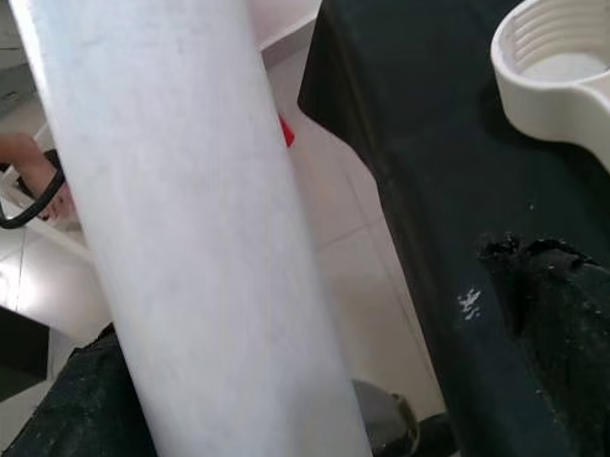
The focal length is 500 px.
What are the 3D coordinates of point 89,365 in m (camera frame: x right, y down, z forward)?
(-0.033, 0.021, 0.075)

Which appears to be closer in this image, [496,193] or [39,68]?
[39,68]

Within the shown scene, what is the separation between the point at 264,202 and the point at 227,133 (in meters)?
0.01

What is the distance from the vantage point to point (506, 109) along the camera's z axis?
0.27m

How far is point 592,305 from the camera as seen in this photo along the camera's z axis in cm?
7.1

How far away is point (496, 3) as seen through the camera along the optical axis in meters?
0.32

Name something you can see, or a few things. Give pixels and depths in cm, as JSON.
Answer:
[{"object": "leg", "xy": [201, 265], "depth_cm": 6.2}, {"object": "threaded corner socket", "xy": [578, 35], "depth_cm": 28.5}]

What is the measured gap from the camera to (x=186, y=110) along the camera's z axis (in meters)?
0.06

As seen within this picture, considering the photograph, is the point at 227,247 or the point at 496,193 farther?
the point at 496,193

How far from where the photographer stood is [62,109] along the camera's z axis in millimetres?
64

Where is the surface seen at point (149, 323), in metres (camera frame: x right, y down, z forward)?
(-0.020, 0.013, 0.065)

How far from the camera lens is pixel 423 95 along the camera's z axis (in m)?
0.30

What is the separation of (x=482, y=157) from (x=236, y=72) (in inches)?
8.73

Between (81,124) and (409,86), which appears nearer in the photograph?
(81,124)

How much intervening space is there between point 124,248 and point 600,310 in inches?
2.58

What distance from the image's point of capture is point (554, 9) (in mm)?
292

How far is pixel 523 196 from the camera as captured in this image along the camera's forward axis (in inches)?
9.71

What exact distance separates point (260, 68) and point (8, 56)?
115 millimetres
